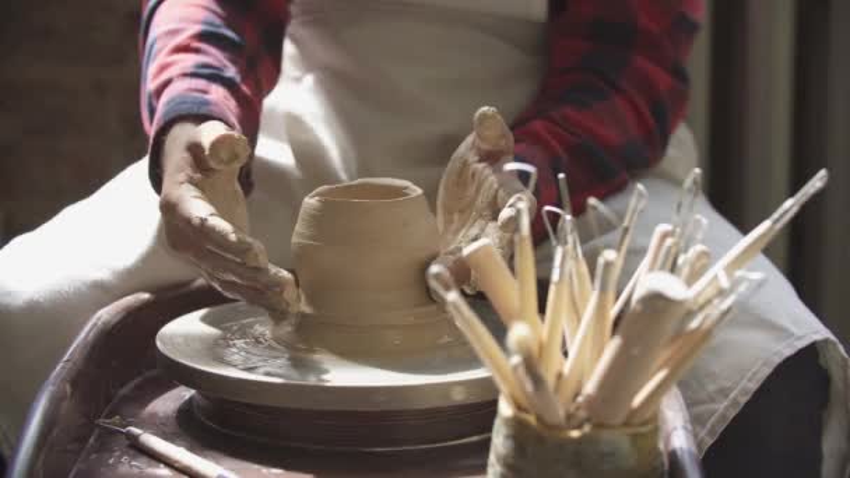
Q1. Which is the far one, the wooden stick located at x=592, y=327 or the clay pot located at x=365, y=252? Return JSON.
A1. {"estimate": "clay pot"}

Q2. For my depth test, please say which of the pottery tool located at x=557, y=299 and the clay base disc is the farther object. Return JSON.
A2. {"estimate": "clay base disc"}

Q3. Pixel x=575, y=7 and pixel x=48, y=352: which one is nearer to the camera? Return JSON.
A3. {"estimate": "pixel x=48, y=352"}

